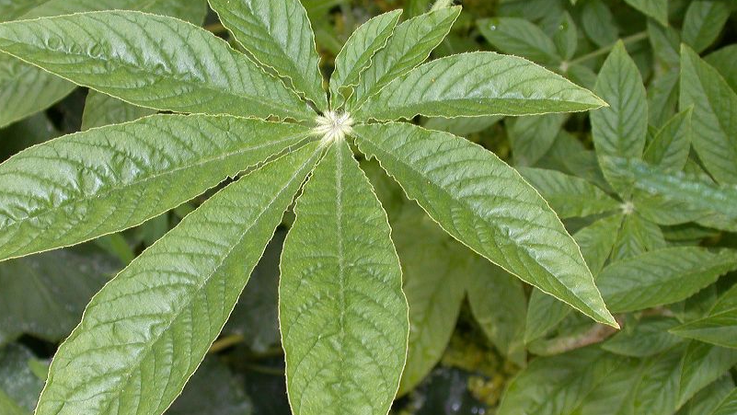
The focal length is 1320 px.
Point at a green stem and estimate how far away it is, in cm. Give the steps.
Pixel: (608, 48)
Endpoints: (565, 65), (647, 33)
Apparent size = sqrt((647 - 565)**2 + (65 - 33)**2) = 88 px
True size ~ 2.8 cm
Depth = focal length * true size / apparent size = 1320 * 2.8 / 88 = 42.0 cm
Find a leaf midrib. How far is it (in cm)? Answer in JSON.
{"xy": [93, 198], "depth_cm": 28.9}
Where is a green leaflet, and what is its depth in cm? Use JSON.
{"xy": [89, 188], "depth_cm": 28.9}
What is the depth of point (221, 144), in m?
0.302
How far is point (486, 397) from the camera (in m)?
0.492
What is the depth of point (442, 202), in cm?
29.1
